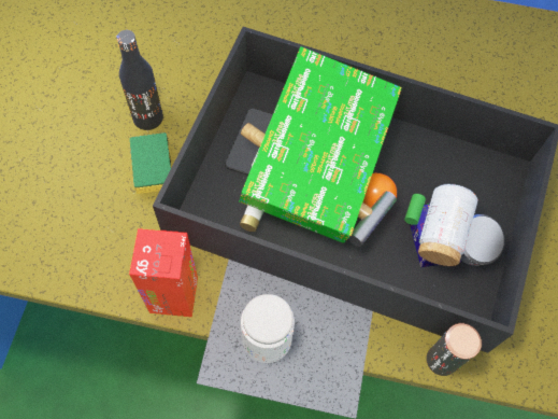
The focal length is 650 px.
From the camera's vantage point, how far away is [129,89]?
115.8 centimetres

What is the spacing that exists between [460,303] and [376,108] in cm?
36.6

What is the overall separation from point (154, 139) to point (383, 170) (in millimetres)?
435

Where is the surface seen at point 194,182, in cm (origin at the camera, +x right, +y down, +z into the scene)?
(-15.8, -5.0, 122.1)

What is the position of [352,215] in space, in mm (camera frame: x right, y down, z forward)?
(120, 11, 1073)

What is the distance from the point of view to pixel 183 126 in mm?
1278

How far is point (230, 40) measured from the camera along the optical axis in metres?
1.372

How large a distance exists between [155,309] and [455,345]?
485mm

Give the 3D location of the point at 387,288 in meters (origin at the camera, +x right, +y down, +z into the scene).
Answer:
(0.169, 0.122, 1.017)

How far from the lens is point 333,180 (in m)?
1.087

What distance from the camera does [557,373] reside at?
108.7cm

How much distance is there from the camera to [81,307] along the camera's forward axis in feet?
3.653

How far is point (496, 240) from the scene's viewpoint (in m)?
1.107

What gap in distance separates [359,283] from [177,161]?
0.365 metres

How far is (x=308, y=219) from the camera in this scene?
106.2 centimetres

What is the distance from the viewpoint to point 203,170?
48.53 inches
